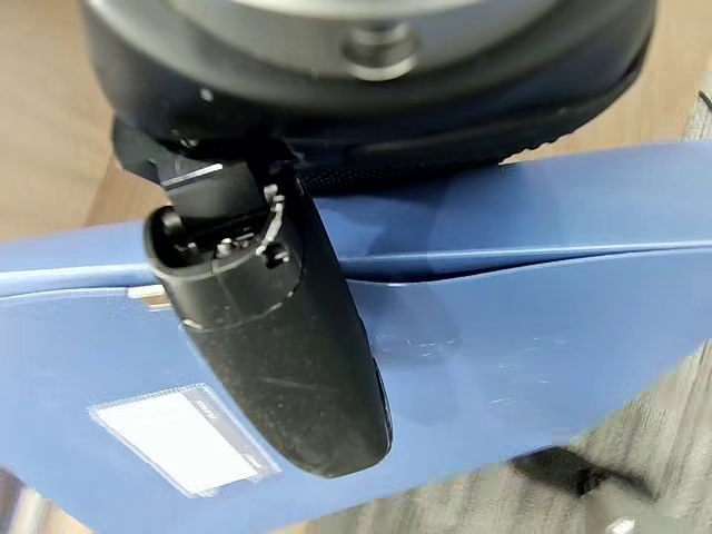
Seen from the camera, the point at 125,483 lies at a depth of 0.17 meters.
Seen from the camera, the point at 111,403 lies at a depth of 0.13 meters.
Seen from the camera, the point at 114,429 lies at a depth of 0.14 meters.
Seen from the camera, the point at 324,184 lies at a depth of 0.10 meters.
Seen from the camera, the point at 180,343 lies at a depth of 0.11 meters.
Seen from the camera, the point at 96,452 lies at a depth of 0.15 meters.
